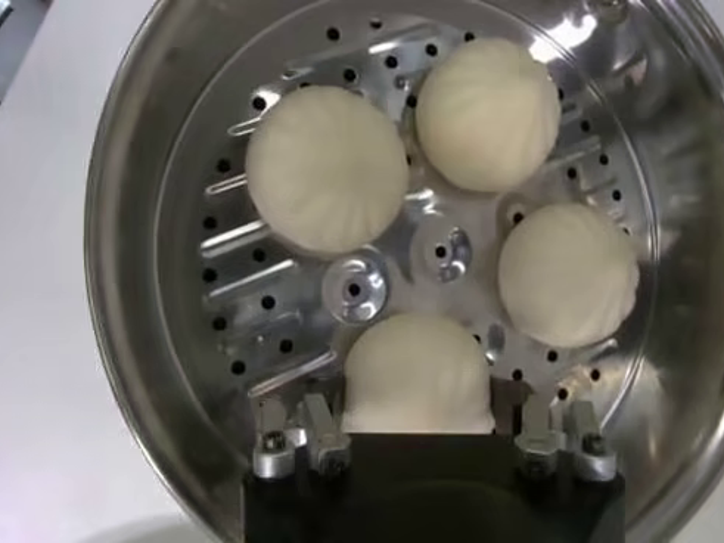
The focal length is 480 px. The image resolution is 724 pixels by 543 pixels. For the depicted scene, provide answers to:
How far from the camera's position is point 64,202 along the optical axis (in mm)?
362

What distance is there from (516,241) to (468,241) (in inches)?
1.01

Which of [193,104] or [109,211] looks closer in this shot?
[109,211]

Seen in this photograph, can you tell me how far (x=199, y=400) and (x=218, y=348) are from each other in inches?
0.99

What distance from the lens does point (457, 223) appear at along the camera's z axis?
0.837ft

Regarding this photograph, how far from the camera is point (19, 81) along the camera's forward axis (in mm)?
361

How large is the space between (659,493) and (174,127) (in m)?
0.273

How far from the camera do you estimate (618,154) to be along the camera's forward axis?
26.9 cm

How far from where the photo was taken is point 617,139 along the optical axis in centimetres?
26.9

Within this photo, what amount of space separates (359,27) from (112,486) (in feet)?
1.151

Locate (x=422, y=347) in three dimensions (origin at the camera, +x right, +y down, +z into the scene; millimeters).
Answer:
(30, 38, 239)

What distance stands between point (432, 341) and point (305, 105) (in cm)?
12.5

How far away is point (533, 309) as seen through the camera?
0.236 m

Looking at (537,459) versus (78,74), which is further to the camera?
(78,74)

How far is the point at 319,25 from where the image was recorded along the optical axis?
0.250 m

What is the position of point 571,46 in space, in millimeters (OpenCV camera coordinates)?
(118, -127, 263)

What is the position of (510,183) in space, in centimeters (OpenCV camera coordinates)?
(7.5, -4.4, 23.8)

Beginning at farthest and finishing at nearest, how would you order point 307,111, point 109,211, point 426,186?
point 426,186 → point 307,111 → point 109,211

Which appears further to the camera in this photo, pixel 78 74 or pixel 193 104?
pixel 78 74

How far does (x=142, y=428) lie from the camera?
0.530ft

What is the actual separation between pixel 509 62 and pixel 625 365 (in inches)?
7.02

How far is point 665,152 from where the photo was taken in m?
0.252

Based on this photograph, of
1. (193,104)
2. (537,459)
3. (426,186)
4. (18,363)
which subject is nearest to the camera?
(537,459)
